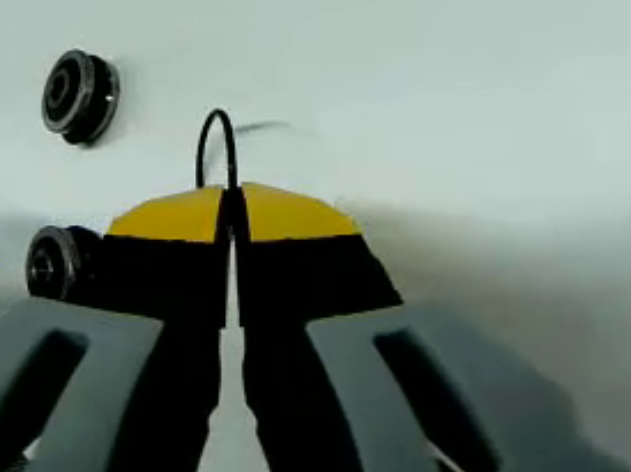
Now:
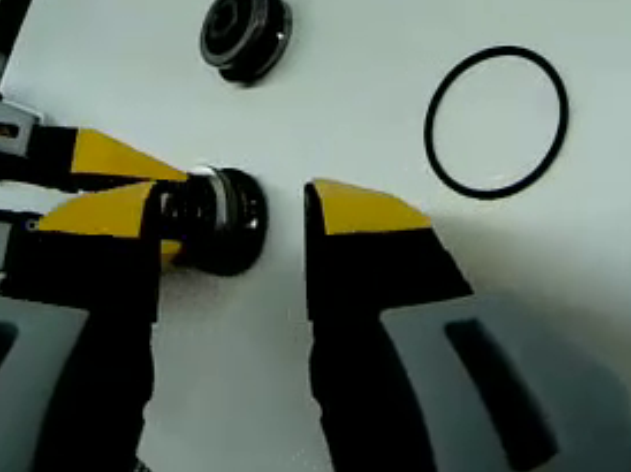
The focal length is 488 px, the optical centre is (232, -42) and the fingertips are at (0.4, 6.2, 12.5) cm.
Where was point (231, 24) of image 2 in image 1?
[64, 93]
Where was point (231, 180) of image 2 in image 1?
[74, 237]
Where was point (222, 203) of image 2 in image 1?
[68, 258]
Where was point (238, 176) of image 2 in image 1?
[81, 233]
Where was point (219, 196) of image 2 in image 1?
[65, 252]
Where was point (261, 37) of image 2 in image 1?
[91, 104]
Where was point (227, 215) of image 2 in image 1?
[73, 269]
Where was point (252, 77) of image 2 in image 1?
[89, 138]
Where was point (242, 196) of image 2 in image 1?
[82, 252]
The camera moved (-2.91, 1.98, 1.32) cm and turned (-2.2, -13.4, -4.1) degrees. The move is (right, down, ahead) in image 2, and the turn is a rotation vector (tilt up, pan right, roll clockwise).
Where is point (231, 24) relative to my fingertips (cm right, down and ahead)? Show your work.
In image 1: (64, 93)
Lens distortion: too large to triangulate
Depth by eye ≈ 20.1 cm
Right of the camera = (x − centre x) × depth / focal length = (231 − 232) × 20.1 / 488 = 0.0 cm
Down from the camera = (y − centre y) × depth / focal length = (24 − (-42)) × 20.1 / 488 = 2.7 cm
Offset = (right, down, depth) − fingertips = (0.0, 2.7, 20.1) − (0.4, 6.2, 12.5) = (-0.4, -3.5, 7.6) cm
If I closed now, would that point be between the fingertips? no
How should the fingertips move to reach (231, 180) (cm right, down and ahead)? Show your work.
In image 1: (74, 237)
Lens distortion: too large to triangulate
Depth by eye ≈ 16.4 cm
Right of the camera ≈ -0.1 cm
Down from the camera ≈ 8.1 cm
Offset = (right, down, depth) − fingertips = (-0.1, 8.1, 16.4) − (0.4, 6.2, 12.5) = (-0.5, 1.9, 3.9) cm
If I closed now, would that point be between the fingertips? no
